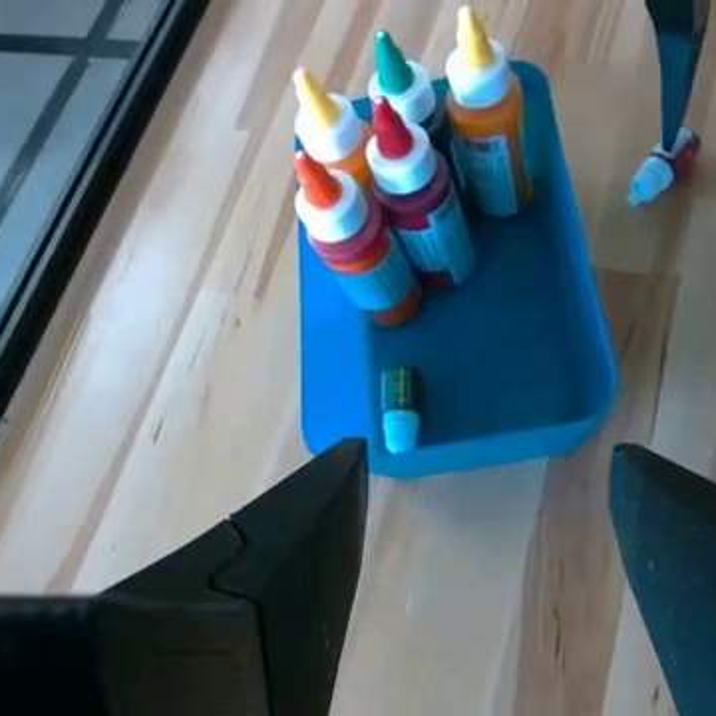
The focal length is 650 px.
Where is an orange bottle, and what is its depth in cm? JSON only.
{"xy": [484, 100], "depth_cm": 27.6}
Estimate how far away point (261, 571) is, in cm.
6.3
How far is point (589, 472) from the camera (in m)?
0.295
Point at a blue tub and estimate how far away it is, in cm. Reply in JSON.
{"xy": [506, 339], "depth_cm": 32.6}
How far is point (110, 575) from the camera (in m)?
0.328
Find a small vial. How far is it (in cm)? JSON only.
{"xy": [665, 168], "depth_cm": 32.5}
